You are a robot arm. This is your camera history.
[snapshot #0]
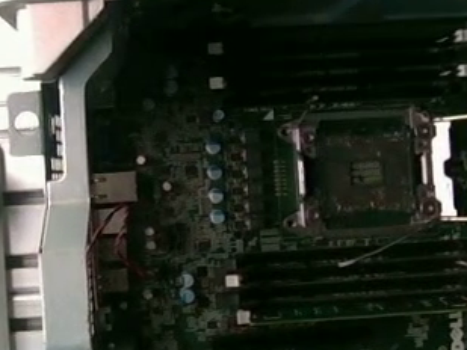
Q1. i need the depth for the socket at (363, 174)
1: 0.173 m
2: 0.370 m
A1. 2

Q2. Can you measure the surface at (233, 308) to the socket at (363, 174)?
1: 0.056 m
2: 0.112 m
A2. 2

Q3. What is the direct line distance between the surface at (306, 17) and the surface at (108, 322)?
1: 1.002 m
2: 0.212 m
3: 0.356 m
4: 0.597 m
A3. 2

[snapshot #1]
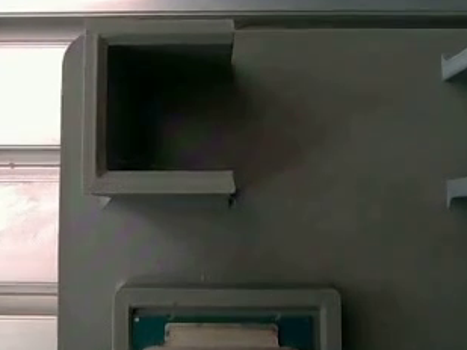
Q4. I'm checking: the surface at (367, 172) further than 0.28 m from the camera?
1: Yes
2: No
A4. 2

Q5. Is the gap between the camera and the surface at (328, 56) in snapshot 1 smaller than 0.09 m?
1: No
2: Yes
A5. 1

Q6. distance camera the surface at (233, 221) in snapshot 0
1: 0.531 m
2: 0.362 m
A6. 2

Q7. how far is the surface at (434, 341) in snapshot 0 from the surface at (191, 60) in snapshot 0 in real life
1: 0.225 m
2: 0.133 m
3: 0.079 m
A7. 1

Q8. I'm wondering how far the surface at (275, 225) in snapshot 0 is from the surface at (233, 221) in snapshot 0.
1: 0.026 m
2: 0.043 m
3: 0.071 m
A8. 1

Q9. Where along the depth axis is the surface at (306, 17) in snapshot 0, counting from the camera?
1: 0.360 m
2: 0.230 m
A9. 1

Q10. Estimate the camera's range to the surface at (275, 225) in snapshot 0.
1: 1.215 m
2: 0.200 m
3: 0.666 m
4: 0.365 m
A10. 4

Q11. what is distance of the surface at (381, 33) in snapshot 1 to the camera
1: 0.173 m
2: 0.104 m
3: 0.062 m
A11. 1

